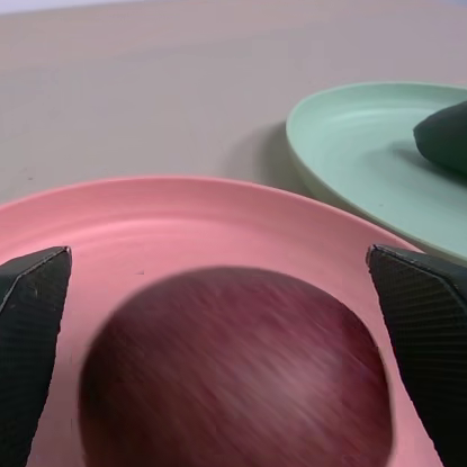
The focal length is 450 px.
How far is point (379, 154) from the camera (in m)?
0.24
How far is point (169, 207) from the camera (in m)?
0.19
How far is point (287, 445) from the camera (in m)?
0.07
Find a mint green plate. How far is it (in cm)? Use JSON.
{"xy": [358, 161], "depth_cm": 23.7}
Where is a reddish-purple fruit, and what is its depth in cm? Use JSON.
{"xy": [233, 378], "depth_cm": 7.2}
